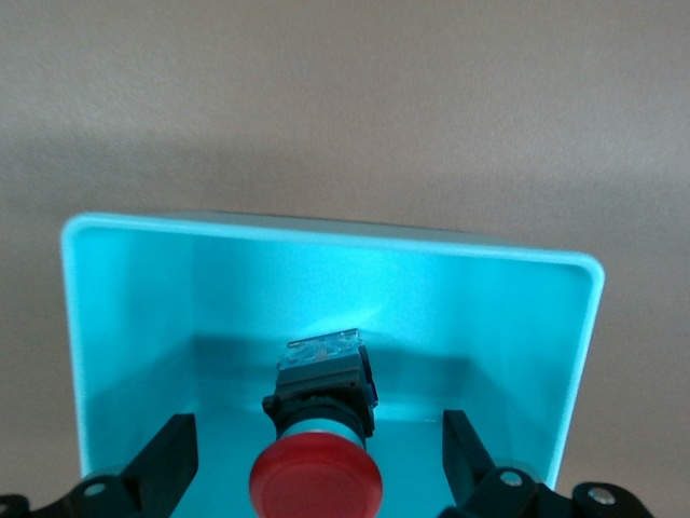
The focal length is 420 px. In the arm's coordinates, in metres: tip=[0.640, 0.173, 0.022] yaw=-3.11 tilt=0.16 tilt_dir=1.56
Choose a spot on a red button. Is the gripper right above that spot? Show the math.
Red button: pixel (315, 484)
Where the gripper would land: (322, 421)
Offset right in the image ~ 0.001 m
Offset up in the image ~ 0.008 m (as if seen from straight overhead; perspective puts the point's pixel below the landing spot)
Image right, in the arm's axes = (cos(yaw), sin(yaw)) = (cos(-3.11), sin(-3.11)) = (-1.000, -0.032)
Image up, in the arm's axes = (-sin(yaw), cos(yaw)) = (0.032, -1.000)
Move = offset right * image right + offset up * image up = 0.001 * (-1.000, -0.032) + 0.008 * (0.032, -1.000) = (-0.001, -0.008) m
Target = tip + move = (0.640, 0.173) + (-0.001, -0.008) = (0.639, 0.165) m
Distance to move = sqrt((-0.001)**2 + (-0.008)**2) = 0.008 m
Lined up (within 0.02 m)? 0.008 < 0.02, so yes
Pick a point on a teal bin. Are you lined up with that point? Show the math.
Teal bin: pixel (325, 243)
Where the gripper would land: (322, 421)
Offset right in the image ~ 0.005 m
Offset up in the image ~ 0.076 m
Image right, in the arm's axes = (cos(yaw), sin(yaw)) = (cos(-3.11), sin(-3.11)) = (-1.000, -0.032)
Image up, in the arm's axes = (-sin(yaw), cos(yaw)) = (0.032, -1.000)
Move = offset right * image right + offset up * image up = 0.005 * (-1.000, -0.032) + 0.076 * (0.032, -1.000) = (-0.003, -0.076) m
Target = tip + move = (0.640, 0.173) + (-0.003, -0.076) = (0.637, 0.097) m
Distance to move = sqrt((-0.003)**2 + (-0.076)**2) = 0.076 m
Lined up (within 0.02 m)? 0.076 >= 0.02, so no
